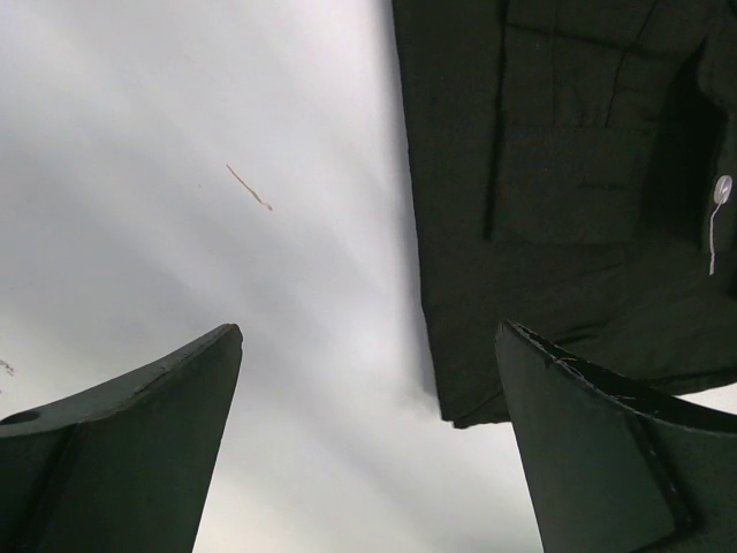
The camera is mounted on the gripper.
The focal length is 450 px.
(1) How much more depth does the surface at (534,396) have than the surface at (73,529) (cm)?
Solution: Depth difference is 4.6 cm.
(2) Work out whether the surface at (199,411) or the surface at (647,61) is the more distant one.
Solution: the surface at (647,61)
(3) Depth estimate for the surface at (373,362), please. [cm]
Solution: It's roughly 23.2 cm from the lens.
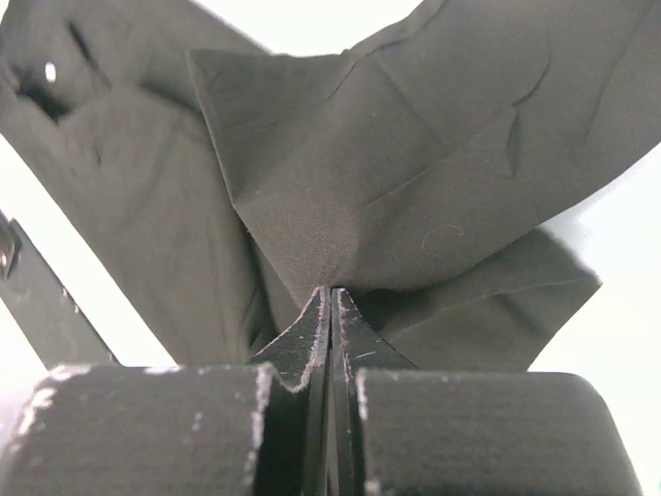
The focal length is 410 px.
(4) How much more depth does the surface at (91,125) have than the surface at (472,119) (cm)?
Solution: Depth difference is 15.5 cm.
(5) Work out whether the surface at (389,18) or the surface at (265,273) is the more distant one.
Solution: the surface at (265,273)
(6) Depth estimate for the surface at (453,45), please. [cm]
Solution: It's roughly 23.6 cm from the lens.
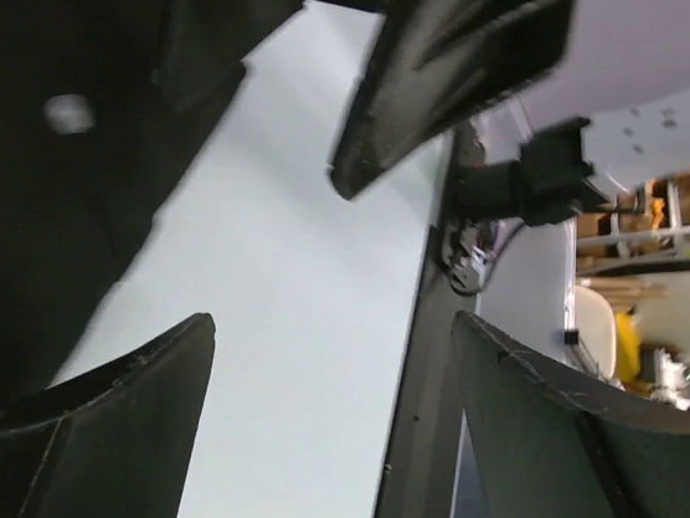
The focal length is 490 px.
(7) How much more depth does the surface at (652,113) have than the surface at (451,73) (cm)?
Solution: Depth difference is 27.0 cm.
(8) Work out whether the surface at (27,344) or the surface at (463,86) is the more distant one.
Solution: the surface at (27,344)
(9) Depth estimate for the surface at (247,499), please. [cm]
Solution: It's roughly 27.0 cm from the lens.
